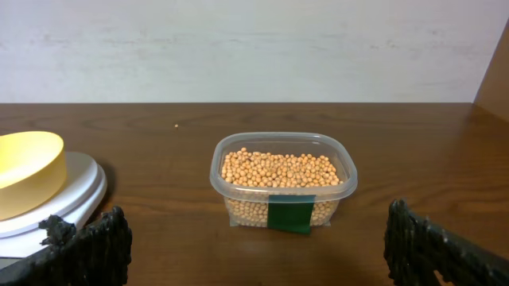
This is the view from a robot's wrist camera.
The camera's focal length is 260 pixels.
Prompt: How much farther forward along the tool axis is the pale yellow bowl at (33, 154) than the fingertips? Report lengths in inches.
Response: 8.4

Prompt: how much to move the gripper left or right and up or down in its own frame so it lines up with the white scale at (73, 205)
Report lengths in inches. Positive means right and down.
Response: (-7.9, 4.5)

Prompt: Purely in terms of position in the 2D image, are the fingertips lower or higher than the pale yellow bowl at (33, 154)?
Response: lower

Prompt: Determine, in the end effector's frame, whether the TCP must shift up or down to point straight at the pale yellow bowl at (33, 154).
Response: down

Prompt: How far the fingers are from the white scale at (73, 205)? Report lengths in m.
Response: 0.280

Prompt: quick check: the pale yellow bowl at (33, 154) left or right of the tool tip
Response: left

